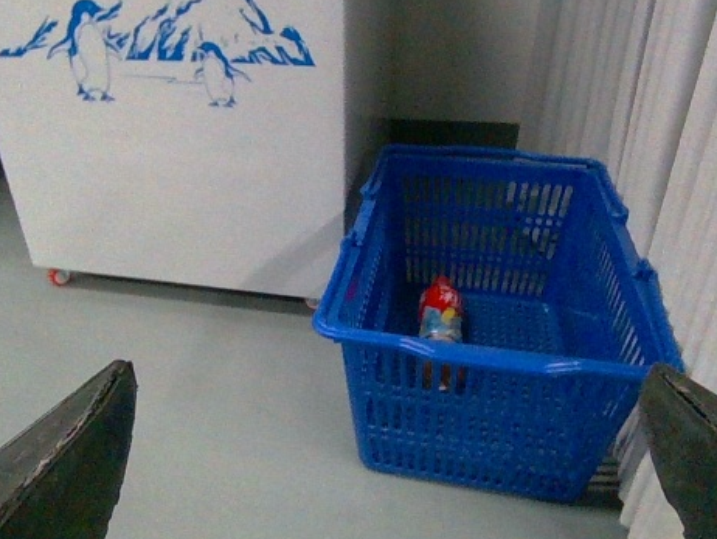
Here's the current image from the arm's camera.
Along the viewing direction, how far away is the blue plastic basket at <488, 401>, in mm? 637
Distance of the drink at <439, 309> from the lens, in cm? 87.8
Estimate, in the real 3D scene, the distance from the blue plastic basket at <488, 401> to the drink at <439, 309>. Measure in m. 0.254
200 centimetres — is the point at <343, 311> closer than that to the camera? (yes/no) yes
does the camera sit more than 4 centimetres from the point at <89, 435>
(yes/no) yes
